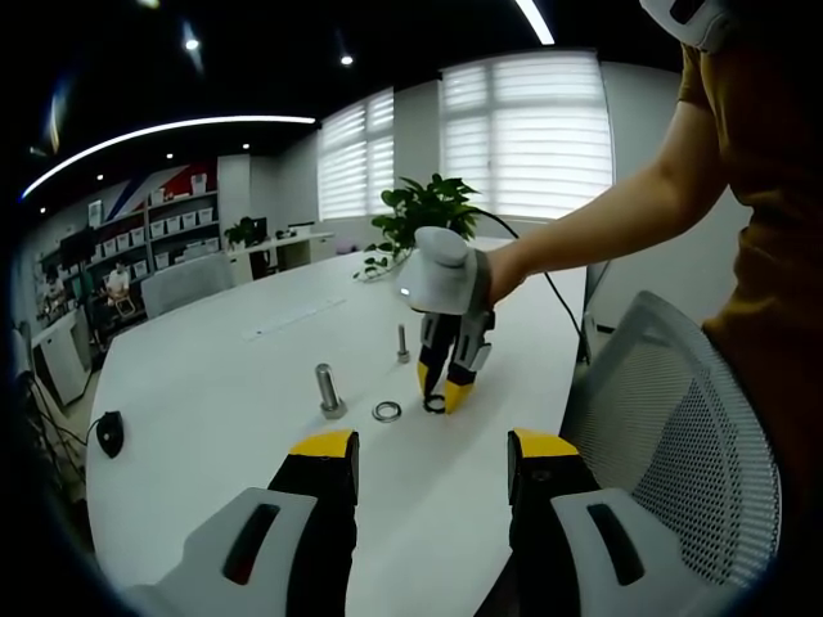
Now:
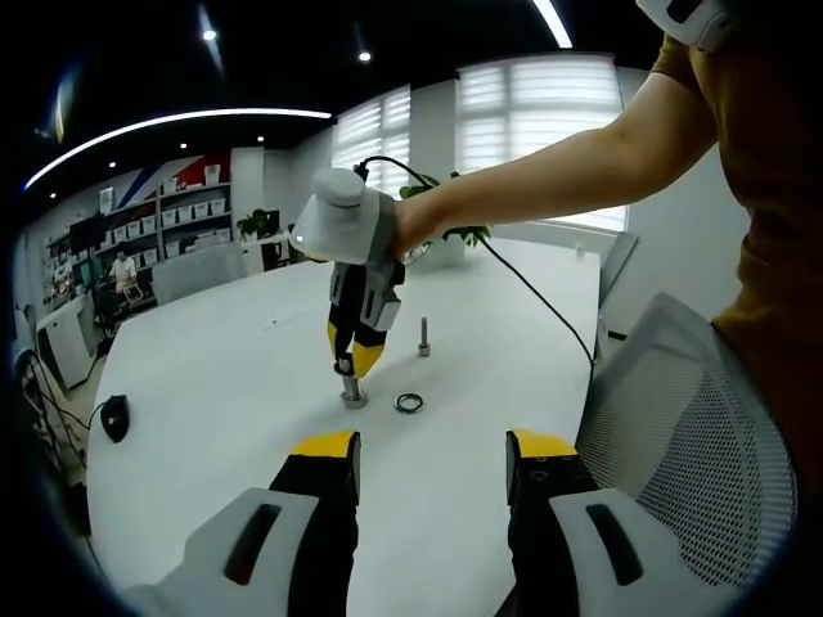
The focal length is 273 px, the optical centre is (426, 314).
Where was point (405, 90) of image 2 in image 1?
[389, 92]
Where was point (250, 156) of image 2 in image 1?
[236, 163]
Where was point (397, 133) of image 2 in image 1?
[382, 135]
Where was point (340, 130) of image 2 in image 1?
[324, 135]
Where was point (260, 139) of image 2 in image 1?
[245, 146]
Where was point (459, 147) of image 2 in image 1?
[443, 148]
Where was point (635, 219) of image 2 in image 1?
hidden
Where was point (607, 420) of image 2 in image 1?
[590, 421]
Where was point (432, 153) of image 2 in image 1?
[416, 155]
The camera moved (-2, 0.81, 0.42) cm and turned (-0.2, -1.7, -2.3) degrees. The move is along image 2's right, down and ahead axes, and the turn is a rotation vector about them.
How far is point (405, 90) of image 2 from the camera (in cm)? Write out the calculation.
Same point in image 1: (389, 92)
Lens distortion: too large to triangulate
Depth by eye ≈ 251.2 cm
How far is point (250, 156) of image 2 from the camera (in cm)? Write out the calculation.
Same point in image 1: (236, 163)
Lens distortion: too large to triangulate
Depth by eye ≈ 326.7 cm
